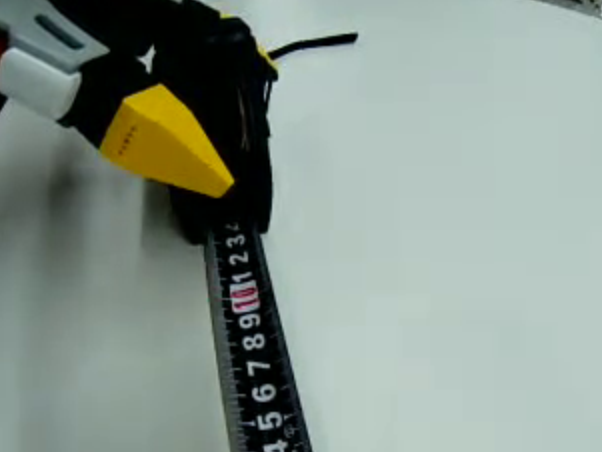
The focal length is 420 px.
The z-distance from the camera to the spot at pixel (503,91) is 11.6 inches.
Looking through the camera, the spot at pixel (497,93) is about 11.5 inches away.
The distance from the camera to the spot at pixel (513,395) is 5.4 inches.
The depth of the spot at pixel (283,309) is 6.5 inches.
